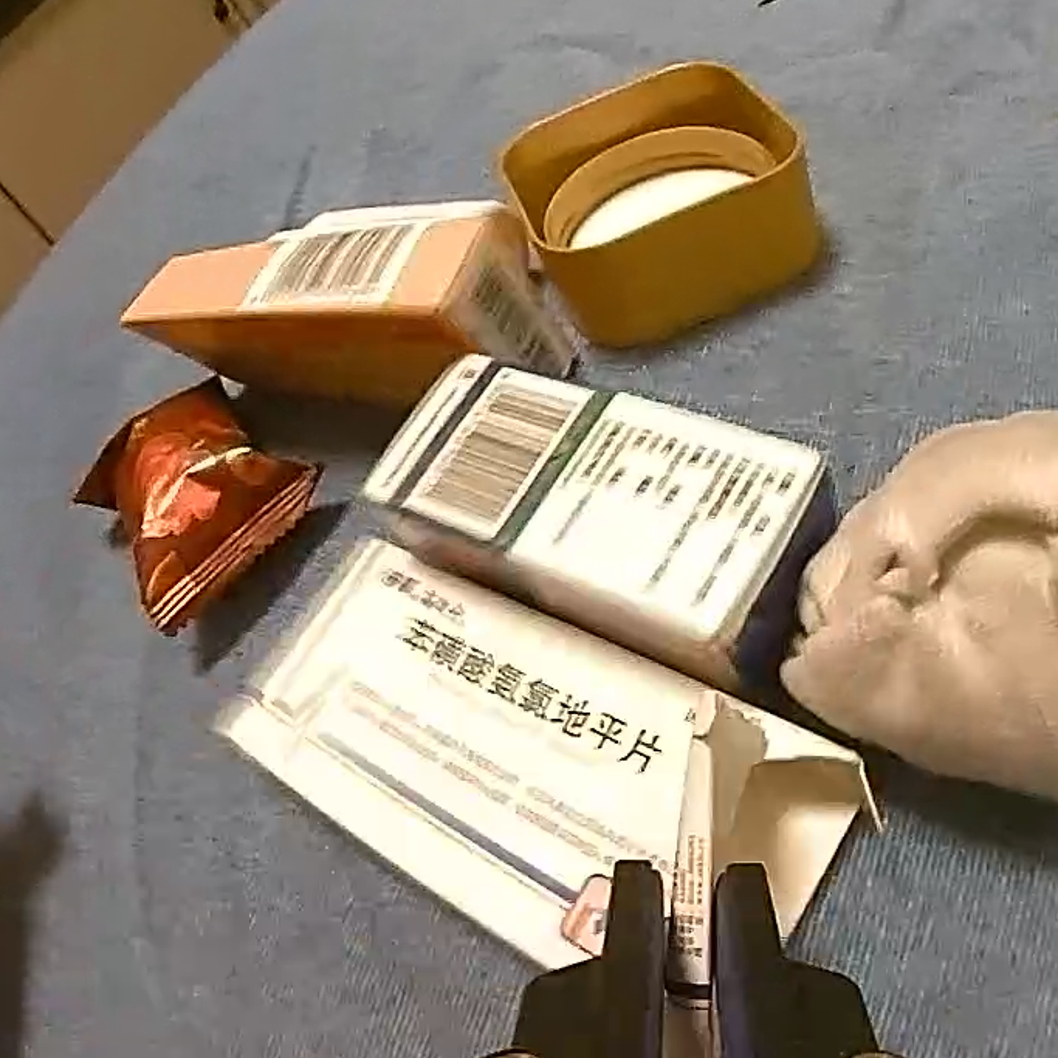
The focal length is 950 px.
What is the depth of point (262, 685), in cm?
17.9
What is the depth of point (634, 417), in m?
0.153
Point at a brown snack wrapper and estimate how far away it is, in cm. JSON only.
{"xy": [195, 504], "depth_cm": 19.0}
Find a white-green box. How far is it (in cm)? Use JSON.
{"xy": [598, 504], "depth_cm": 14.8}
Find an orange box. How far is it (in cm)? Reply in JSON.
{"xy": [335, 302], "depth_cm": 17.1}
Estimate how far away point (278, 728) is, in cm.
17.4
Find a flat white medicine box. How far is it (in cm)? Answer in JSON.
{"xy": [505, 736], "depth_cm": 15.4}
